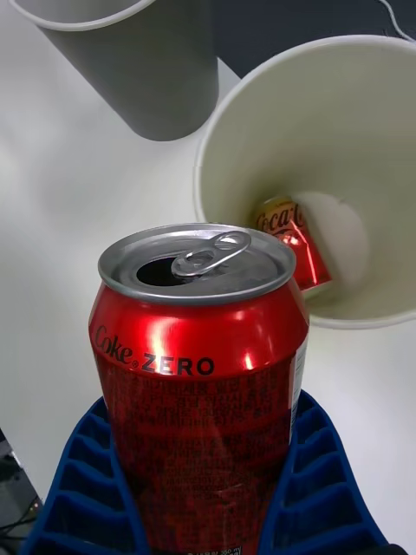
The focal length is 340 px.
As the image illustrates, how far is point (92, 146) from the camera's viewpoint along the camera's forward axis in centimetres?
56.0

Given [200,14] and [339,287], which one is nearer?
[200,14]

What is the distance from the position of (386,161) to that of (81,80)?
52.2 cm

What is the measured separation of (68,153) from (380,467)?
2.125 feet

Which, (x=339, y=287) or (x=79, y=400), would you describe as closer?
(x=339, y=287)

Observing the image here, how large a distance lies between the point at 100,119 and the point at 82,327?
0.34m

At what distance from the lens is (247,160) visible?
1.088 feet

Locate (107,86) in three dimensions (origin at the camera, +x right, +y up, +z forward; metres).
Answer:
(-0.112, 0.226, 0.393)

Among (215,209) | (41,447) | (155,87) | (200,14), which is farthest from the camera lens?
(41,447)

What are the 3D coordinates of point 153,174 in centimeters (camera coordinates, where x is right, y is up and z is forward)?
(-7.9, 16.4, 53.0)

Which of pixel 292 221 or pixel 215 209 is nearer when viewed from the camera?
pixel 215 209

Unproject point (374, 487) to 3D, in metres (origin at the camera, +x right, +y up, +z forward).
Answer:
(0.210, -0.257, 0.416)

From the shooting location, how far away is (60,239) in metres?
0.54

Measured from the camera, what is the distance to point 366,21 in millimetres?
1185

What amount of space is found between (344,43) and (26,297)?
1.698ft

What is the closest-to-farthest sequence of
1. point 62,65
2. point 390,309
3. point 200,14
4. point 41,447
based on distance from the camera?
point 390,309 → point 200,14 → point 41,447 → point 62,65

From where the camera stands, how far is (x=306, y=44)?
0.24 metres

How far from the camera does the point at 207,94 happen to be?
472 millimetres

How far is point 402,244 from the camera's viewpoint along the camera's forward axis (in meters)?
0.35

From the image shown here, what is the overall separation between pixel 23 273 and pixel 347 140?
494mm

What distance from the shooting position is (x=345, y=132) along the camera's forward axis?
328mm

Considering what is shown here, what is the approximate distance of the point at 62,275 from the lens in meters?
0.53

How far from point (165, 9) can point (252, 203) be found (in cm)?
20.4
